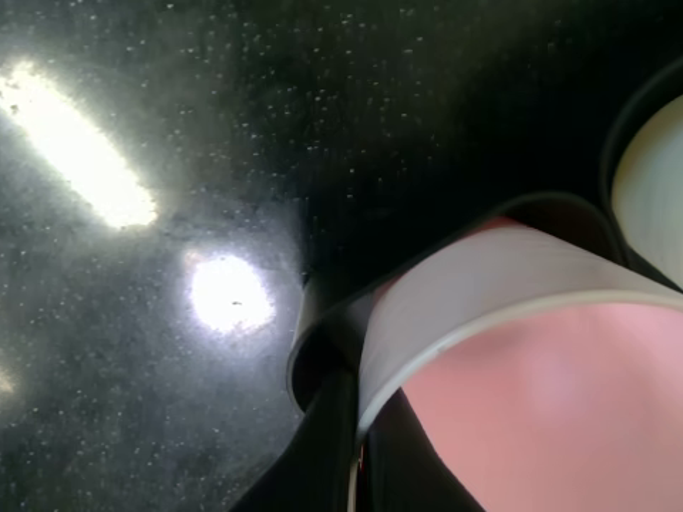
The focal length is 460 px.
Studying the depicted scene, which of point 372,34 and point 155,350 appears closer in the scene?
point 372,34

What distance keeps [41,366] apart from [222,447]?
6.6 centimetres

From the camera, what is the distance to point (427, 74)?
0.128 meters

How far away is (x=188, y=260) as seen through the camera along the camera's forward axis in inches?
5.41

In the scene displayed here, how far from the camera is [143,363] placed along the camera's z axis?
14.8 centimetres

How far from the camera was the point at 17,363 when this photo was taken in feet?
0.465

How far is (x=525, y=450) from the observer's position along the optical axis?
12.5cm

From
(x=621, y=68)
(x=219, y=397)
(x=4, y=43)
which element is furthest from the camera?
(x=219, y=397)

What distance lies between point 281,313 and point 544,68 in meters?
0.107

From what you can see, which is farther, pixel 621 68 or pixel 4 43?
pixel 621 68

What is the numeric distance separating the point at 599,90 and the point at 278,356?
0.129 metres

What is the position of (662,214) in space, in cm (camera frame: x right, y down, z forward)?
(8.3, -1.1, 12.0)

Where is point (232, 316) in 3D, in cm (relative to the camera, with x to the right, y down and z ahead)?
(-3.5, 1.9, 14.7)

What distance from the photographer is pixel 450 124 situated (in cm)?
13.4

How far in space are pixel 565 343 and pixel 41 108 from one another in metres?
0.155

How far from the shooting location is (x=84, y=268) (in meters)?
0.133

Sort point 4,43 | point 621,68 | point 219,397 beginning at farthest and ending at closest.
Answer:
1. point 219,397
2. point 621,68
3. point 4,43

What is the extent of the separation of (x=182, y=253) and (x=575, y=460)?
0.399ft

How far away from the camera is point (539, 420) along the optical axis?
129 mm

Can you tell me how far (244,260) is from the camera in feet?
0.460

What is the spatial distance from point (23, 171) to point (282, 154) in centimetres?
6.9

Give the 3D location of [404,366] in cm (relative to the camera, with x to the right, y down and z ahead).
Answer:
(1.0, 1.8, 7.4)
